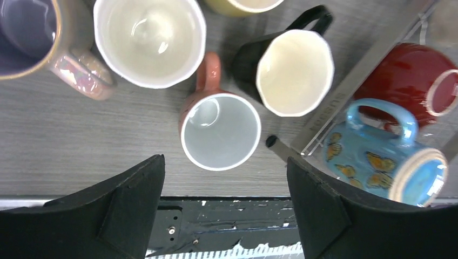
Operator: Starting above the blue mug at pixel (381,162), does the gripper need to move left in the image to reach the cream mug at pixel (46,32)?
[A] yes [B] no
Robot: [A] yes
Operator: If the cream mug at pixel (46,32) and the red mug at pixel (412,80) swapped places, which way would the red mug at pixel (412,80) have to move across the image, right or left?
[A] left [B] right
Robot: [A] left
Operator: In top-left-origin pixel coordinates, is the y of the blue mug at pixel (381,162) minus the y of the cream mug at pixel (46,32) positive or negative?
[A] negative [B] positive
Robot: [B] positive
Operator: If a marble started at the red mug at pixel (412,80) and rolled straight toward the left edge of the photo, would it cross the photo's centre line?
[A] no [B] yes
Robot: [B] yes
Operator: A vertical line starts at the photo's centre and slides sideways. To reach a side edge without ever crossing the blue mug at pixel (381,162), which way should it slide, right or left?
[A] right [B] left
Robot: [B] left
